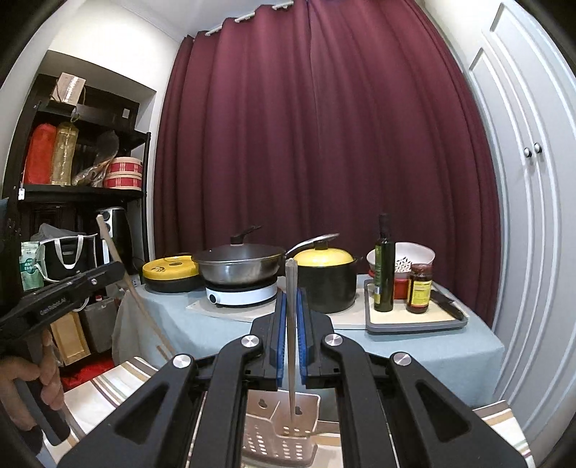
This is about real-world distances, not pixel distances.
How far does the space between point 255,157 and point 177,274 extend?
68.2cm

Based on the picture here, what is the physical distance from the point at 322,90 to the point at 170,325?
3.754 ft

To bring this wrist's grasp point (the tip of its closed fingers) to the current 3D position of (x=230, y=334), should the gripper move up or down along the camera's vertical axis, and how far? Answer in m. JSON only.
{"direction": "down", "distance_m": 0.220}

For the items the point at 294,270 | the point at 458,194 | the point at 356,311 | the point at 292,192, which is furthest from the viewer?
the point at 292,192

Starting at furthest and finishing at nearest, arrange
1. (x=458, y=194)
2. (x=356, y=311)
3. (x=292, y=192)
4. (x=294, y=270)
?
(x=292, y=192)
(x=458, y=194)
(x=356, y=311)
(x=294, y=270)

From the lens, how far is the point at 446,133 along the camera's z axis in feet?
2.22

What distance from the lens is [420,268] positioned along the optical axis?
0.50m

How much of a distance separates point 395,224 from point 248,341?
0.93 metres

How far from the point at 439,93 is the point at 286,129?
0.76 m

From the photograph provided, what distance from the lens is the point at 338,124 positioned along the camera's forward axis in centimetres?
87.2

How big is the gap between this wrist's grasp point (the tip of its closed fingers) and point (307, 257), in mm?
510

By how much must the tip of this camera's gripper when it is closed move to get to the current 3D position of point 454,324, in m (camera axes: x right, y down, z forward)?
(0.404, 0.167, 0.280)

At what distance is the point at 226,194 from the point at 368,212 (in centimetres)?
70.1

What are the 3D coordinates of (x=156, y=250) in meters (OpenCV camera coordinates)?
(-0.794, 0.042, 1.133)

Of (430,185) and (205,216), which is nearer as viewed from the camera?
(430,185)

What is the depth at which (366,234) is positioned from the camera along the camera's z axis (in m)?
0.92

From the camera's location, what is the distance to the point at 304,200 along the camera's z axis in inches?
40.66

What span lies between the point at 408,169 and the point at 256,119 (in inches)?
31.02

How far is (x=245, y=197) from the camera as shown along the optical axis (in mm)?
1096

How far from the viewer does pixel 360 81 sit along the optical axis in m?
0.82

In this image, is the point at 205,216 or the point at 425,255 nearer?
the point at 425,255

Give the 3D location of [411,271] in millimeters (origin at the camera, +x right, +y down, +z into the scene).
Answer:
(322, 78, 524)

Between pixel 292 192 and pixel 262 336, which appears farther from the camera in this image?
pixel 292 192

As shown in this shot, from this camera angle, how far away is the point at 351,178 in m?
0.91

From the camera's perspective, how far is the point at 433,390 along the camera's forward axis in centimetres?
4.9

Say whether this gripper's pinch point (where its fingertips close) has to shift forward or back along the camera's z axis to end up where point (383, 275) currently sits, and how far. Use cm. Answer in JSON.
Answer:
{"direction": "forward", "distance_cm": 41.9}

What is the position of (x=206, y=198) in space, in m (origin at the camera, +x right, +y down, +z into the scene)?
(-0.461, -0.241, 1.124)
